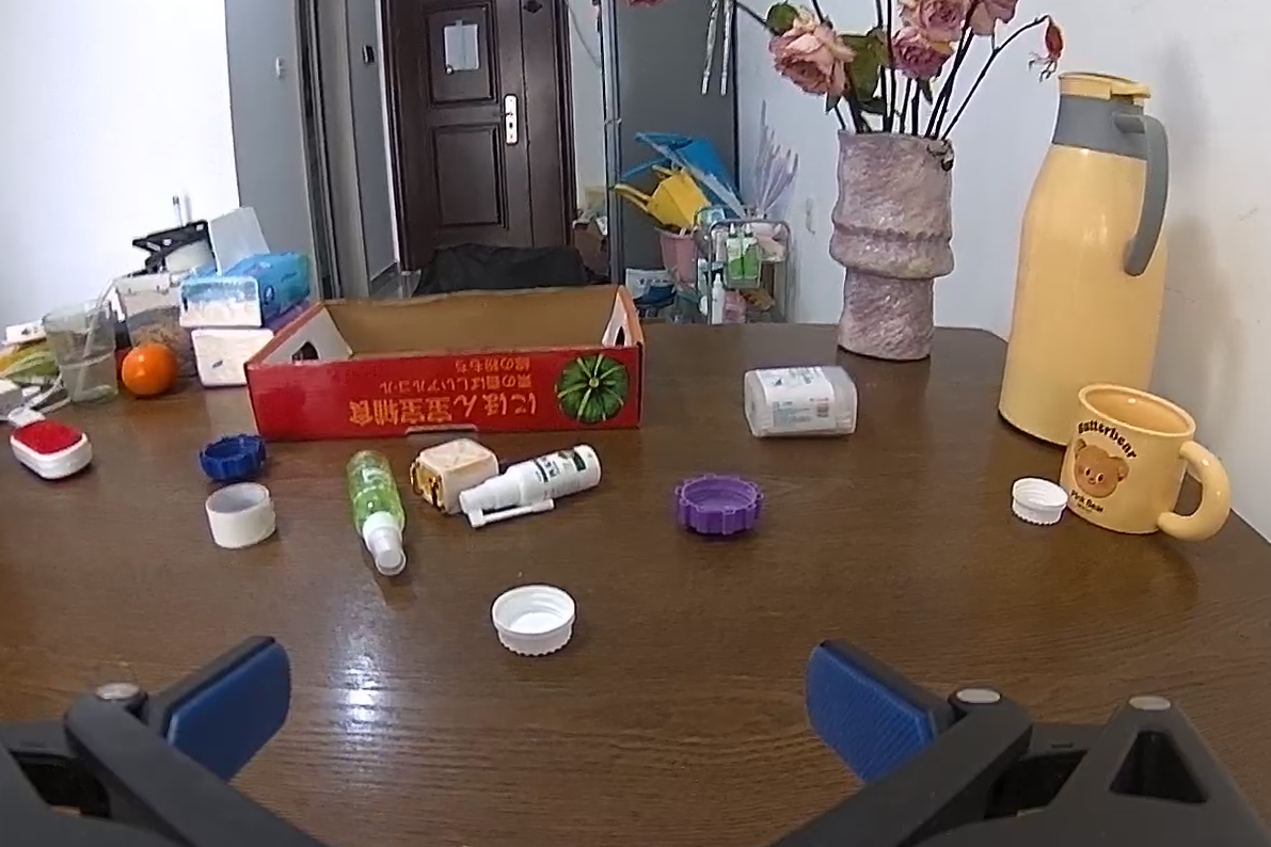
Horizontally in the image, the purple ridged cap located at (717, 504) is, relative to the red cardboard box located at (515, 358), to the right.
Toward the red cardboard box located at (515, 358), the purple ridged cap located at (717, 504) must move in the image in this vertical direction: up.
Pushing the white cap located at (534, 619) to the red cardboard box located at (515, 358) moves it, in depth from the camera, farther
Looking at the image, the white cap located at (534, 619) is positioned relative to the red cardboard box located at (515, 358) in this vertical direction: down.
